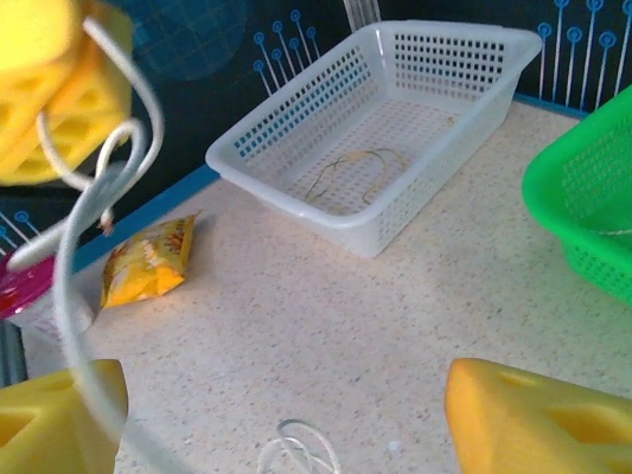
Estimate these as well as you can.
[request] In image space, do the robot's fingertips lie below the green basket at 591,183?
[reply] Yes.
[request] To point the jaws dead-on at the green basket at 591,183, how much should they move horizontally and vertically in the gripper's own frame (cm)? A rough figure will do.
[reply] To center the green basket at 591,183 on the tool axis, the gripper moves 29cm to the right and 9cm down.
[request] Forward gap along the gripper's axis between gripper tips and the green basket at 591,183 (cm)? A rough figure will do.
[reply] Something like 32cm.
